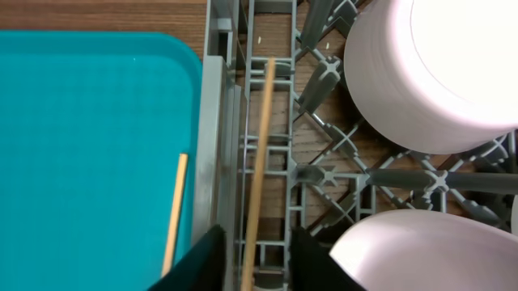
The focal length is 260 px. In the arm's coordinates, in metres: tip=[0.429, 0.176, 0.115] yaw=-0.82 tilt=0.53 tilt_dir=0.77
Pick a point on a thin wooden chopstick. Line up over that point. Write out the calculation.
Thin wooden chopstick: pixel (254, 204)
Going straight down, the gripper lands at: (258, 205)
Offset right in the picture ≈ -0.003 m
Offset up in the picture ≈ 0.000 m
Picture right, in the arm's axes = (cos(yaw), sin(yaw)) = (cos(-0.82), sin(-0.82)) = (0.682, -0.731)
Picture up, in the arm's axes = (-sin(yaw), cos(yaw)) = (0.731, 0.682)
Move = offset right × picture right + offset up × picture up = -0.003 × (0.682, -0.731) + 0.000 × (0.731, 0.682) = (-0.002, 0.002) m
Goal = tip + move = (0.429, 0.176) + (-0.002, 0.002) = (0.427, 0.178) m
Length of the move = √((-0.002)² + 0.002²) = 0.003 m
Lined up before moving (within 0.02 m)? 0.003 < 0.02, so yes
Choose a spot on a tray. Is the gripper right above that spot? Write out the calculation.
Tray: pixel (99, 88)
Going straight down, the gripper lands at: (258, 205)
Offset right in the picture ≈ -0.138 m
Offset up in the picture ≈ 0.096 m
Picture right, in the arm's axes = (cos(yaw), sin(yaw)) = (cos(-0.82), sin(-0.82)) = (0.682, -0.731)
Picture up, in the arm's axes = (-sin(yaw), cos(yaw)) = (0.731, 0.682)
Move = offset right × picture right + offset up × picture up = -0.138 × (0.682, -0.731) + 0.096 × (0.731, 0.682) = (-0.024, 0.166) m
Goal = tip + move = (0.429, 0.176) + (-0.024, 0.166) = (0.405, 0.342) m
Length of the move = √((-0.024)² + 0.166²) = 0.168 m
Lined up (within 0.02 m)? 0.168 ≥ 0.02, so no
